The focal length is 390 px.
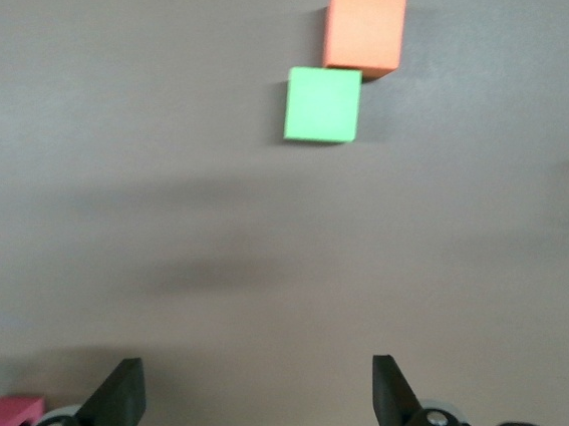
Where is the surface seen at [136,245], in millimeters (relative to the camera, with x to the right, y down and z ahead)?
(-168, 37, 441)

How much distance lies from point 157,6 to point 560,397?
62.9 centimetres

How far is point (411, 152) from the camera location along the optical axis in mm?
404

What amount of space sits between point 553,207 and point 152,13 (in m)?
0.461

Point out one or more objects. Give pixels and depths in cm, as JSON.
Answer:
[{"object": "orange block", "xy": [365, 28], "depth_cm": 32.9}, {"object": "green block", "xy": [322, 104], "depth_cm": 34.6}]

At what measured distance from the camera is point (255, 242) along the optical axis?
0.435 meters

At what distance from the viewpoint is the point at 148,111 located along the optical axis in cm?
40.9

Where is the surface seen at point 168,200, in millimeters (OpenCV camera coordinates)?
(-128, -13, 429)

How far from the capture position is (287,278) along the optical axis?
1.449 ft

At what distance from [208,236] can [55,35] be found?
259 millimetres

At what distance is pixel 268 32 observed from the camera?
0.386m

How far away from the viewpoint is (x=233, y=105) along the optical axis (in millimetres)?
404

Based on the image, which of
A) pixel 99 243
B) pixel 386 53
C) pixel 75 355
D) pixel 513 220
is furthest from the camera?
pixel 75 355

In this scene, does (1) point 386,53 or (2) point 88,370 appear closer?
(1) point 386,53

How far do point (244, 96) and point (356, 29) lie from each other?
0.130m

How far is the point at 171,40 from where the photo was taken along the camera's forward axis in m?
0.393

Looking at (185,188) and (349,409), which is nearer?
(185,188)

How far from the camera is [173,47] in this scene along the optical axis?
39.4 cm
